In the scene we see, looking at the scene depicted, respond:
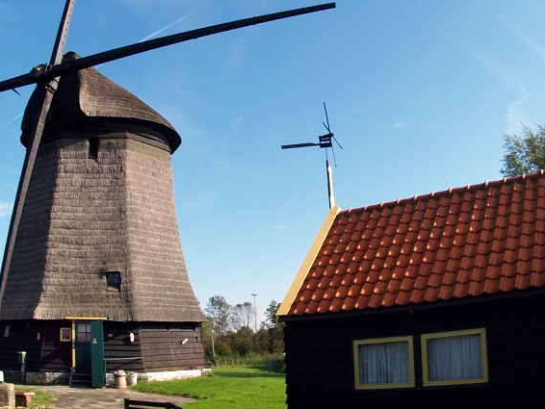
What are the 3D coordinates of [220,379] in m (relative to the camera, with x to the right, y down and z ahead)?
(-1.94, 6.46, 26.25)

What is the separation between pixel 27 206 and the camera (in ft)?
87.4

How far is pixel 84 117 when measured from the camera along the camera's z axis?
26182 mm

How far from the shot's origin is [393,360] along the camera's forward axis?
11.4 m

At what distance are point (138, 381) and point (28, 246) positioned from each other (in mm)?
6364

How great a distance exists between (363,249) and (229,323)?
189 feet

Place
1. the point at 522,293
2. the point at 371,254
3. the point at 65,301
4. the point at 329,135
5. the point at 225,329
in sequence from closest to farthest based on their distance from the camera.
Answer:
the point at 522,293 < the point at 371,254 < the point at 329,135 < the point at 65,301 < the point at 225,329

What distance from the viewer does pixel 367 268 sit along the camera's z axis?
12.5 metres

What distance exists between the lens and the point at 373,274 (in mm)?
12282

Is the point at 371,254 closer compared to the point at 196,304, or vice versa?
the point at 371,254

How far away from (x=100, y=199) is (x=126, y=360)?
233 inches

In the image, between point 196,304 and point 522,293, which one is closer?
point 522,293

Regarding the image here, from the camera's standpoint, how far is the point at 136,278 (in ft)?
83.0

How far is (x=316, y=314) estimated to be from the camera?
11981mm

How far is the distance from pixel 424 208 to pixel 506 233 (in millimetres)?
1947

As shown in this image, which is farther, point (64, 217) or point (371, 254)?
point (64, 217)

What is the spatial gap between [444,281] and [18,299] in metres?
18.2

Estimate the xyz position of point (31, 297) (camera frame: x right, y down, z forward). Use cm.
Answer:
(-842, 326, 2459)

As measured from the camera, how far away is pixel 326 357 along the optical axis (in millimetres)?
12049

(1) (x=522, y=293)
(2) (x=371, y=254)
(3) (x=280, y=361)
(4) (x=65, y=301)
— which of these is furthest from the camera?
(3) (x=280, y=361)

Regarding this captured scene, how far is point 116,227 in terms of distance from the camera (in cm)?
2575

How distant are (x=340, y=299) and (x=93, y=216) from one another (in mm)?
15872

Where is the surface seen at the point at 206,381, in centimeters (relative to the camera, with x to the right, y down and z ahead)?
(-237, 633, 2542)
